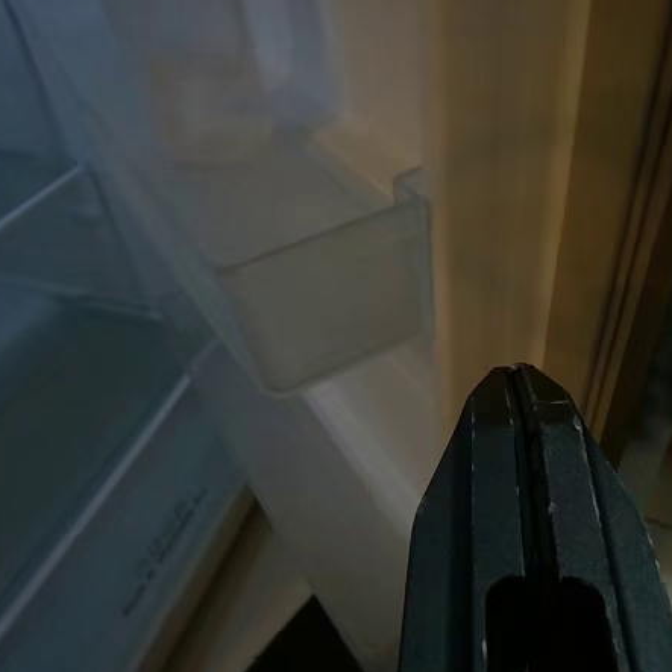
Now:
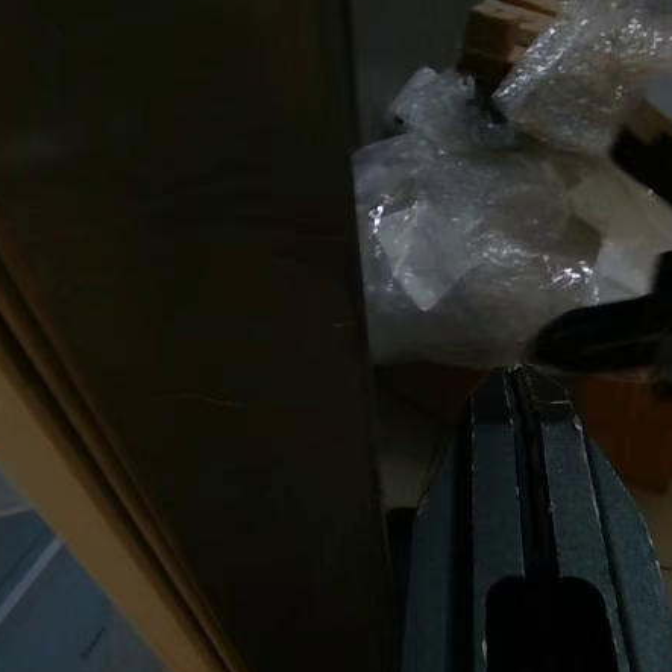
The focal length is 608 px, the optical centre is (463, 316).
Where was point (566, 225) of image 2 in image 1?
hidden
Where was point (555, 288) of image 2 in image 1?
hidden
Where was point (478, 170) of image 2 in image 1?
hidden
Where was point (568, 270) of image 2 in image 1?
hidden
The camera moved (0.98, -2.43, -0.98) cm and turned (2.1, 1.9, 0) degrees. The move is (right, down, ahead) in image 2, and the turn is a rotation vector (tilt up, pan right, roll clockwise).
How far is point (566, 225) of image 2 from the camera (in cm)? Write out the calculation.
Match in image 1: hidden, so can't triangulate
Depth by eye ≈ 66.1 cm
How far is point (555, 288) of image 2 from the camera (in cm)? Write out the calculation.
Match in image 1: hidden, so can't triangulate
Depth by eye ≈ 63.9 cm
